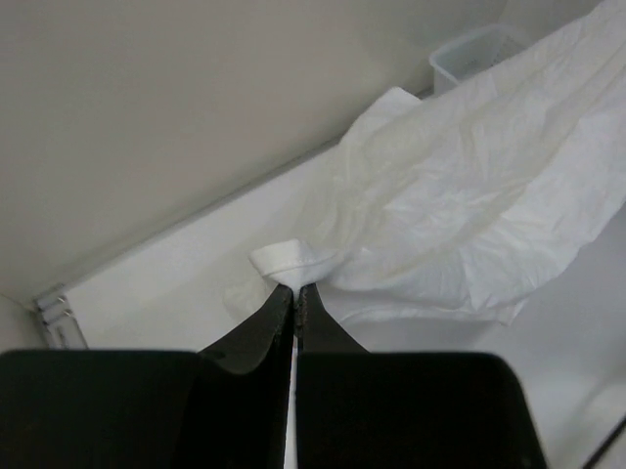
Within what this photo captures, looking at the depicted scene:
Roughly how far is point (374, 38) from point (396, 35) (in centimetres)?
6.6

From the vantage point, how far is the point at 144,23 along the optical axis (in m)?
0.423

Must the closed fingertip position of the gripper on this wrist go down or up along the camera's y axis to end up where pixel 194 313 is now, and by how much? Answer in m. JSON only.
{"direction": "down", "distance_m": 0.108}

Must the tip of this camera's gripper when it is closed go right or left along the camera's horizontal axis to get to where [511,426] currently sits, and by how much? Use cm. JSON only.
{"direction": "right", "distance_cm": 2.2}

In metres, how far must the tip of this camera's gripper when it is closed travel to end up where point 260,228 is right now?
0.583

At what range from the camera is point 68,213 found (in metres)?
0.559

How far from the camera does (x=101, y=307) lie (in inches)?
24.93

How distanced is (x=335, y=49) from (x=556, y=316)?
606 millimetres

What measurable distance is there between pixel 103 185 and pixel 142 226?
0.449 feet

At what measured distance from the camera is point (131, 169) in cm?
57.1

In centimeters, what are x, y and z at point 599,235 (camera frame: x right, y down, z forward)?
(57.5, -0.4, 76.4)

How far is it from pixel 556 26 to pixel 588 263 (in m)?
0.535

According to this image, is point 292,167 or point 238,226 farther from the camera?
point 292,167

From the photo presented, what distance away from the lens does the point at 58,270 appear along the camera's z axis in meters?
0.632

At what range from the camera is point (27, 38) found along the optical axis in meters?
0.366

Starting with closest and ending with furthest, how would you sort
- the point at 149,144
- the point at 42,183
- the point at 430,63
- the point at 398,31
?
the point at 42,183
the point at 149,144
the point at 398,31
the point at 430,63

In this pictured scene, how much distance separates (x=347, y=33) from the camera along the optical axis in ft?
2.101

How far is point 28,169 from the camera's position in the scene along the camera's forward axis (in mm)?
469

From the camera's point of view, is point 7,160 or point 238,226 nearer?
point 7,160

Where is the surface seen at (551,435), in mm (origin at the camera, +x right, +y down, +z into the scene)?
(363, 301, 579)

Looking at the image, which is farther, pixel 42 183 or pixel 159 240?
pixel 159 240

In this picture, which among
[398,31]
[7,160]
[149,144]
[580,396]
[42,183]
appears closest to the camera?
[7,160]

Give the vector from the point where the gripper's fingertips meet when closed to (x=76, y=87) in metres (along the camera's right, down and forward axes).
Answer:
(-0.261, -0.187, 0.280)

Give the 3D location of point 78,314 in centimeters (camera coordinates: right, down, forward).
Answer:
(-38.5, 12.5, 62.5)

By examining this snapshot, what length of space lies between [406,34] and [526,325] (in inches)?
23.21

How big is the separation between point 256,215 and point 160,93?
29.2cm

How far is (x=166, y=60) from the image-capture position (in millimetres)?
473
